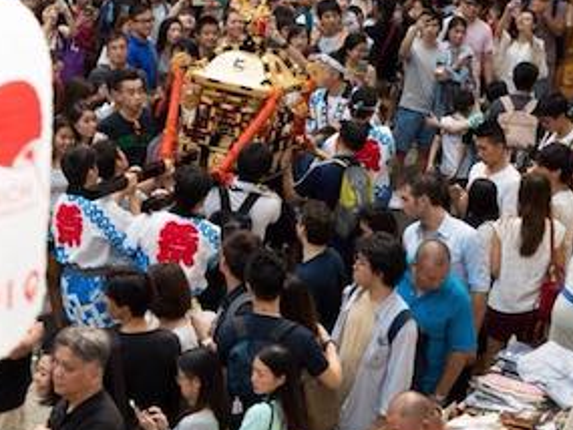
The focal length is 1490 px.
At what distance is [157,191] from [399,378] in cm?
240

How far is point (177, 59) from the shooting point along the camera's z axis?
33.3ft

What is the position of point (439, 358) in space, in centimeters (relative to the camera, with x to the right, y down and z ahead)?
(73, 69, 723)

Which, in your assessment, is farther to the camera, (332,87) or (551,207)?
(332,87)

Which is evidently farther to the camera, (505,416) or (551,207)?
(551,207)

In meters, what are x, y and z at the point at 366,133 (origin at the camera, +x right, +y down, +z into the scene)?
(0.49, -0.49, 9.05)

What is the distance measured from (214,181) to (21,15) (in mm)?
4788

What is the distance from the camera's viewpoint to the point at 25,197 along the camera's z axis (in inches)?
134

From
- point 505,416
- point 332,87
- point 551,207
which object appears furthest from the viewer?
point 332,87

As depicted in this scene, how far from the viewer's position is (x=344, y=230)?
29.0 feet

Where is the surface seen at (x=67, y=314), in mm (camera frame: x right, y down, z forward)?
(-1148, 522, 7774)

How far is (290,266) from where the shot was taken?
8353 millimetres

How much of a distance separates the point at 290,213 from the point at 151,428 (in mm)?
2551

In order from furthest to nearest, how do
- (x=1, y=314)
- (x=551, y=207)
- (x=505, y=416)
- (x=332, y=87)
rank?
1. (x=332, y=87)
2. (x=551, y=207)
3. (x=505, y=416)
4. (x=1, y=314)

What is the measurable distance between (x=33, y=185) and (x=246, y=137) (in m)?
5.88

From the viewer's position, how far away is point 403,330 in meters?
6.73

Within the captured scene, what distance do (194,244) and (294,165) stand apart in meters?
2.27

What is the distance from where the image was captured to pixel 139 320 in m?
6.28

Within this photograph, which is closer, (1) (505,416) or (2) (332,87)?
(1) (505,416)

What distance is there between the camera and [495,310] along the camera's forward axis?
8.27 m

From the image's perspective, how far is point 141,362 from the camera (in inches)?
245

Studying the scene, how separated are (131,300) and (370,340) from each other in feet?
3.98

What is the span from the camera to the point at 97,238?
7.47 meters
